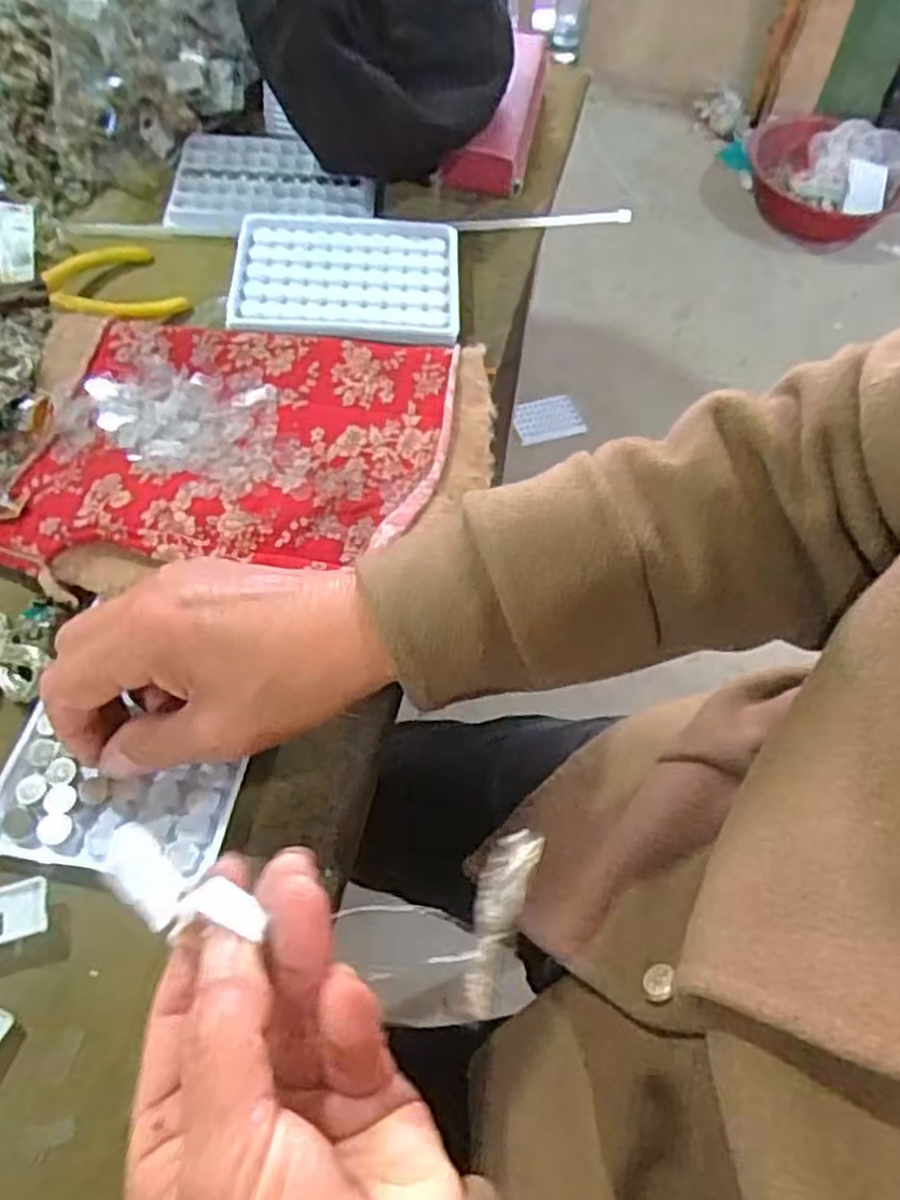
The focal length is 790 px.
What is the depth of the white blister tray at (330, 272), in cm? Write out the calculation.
Endpoints: (232, 273), (460, 293)
True size: about 13.5 cm
Size in the image = sqrt((460 - 232)^2 + (293 - 273)^2) = 229 px
Distance from the camera = focal length * true size / size in the image = 790 * 13.5 / 229 = 46.6 cm
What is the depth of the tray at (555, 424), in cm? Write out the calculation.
Endpoints: (513, 427), (580, 413)
True size: about 12.2 cm
Size in the image = sqrt((580 - 513)^2 + (427 - 413)^2) = 68 px
Distance from the camera = focal length * true size / size in the image = 790 * 12.2 / 68 = 141.7 cm
